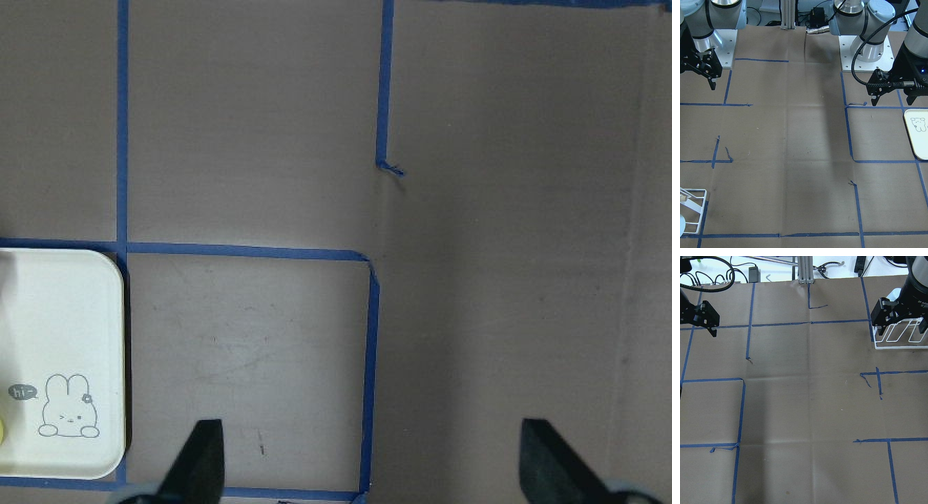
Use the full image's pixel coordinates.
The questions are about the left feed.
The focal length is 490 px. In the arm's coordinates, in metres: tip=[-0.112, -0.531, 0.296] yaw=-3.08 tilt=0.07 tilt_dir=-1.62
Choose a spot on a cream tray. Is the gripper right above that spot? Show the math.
Cream tray: at (64, 348)
Where the gripper would land: (351, 301)
Gap right in the picture ≈ -0.277 m
Gap up in the picture ≈ -0.039 m
Picture right, in the arm's axes = (cos(yaw), sin(yaw)) = (cos(-3.08), sin(-3.08)) = (-0.998, -0.062)
Picture up, in the arm's axes = (-sin(yaw), cos(yaw)) = (0.062, -0.998)
Move = gap right × picture right + gap up × picture up = -0.277 × (-0.998, -0.062) + (-0.039) × (0.062, -0.998) = (0.274, 0.056) m
Goal = tip + move = (-0.112, -0.531) + (0.274, 0.056) = (0.162, -0.475) m
Distance to move = √(0.274² + 0.056²) = 0.280 m
Lined up (within 0.02 m)? 0.280 ≥ 0.02, so no
